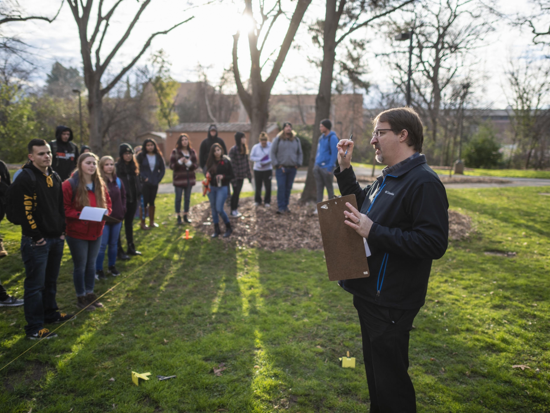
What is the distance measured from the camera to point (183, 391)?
317 centimetres

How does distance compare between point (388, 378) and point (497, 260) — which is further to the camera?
point (497, 260)

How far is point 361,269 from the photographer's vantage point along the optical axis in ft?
7.28

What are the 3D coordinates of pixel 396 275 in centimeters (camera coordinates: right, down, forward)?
(74, 42, 214)

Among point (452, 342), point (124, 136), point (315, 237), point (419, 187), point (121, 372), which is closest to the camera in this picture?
point (419, 187)

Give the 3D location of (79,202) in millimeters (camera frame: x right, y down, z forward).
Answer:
(-2476, -46, 4330)

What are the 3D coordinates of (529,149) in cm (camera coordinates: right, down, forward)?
(2132, -481, 2967)

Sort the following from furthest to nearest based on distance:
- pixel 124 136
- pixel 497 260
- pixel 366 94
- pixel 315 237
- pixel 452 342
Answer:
pixel 124 136
pixel 366 94
pixel 315 237
pixel 497 260
pixel 452 342

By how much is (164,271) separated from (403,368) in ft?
15.8

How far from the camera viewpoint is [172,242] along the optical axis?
7664 mm

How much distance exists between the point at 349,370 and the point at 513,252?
227 inches

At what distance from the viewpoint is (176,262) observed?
6.59 m

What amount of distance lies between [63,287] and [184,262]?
2029 mm

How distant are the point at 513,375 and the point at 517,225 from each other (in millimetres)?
7413

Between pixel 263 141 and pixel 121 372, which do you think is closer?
pixel 121 372

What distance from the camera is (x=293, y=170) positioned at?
30.4 feet

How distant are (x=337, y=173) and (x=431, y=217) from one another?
2.72 ft

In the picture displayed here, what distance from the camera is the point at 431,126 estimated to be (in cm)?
3844

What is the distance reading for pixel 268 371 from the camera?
138 inches

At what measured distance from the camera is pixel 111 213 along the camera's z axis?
5352mm

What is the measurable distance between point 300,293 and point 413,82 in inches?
1325

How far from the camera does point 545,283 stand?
5724 mm
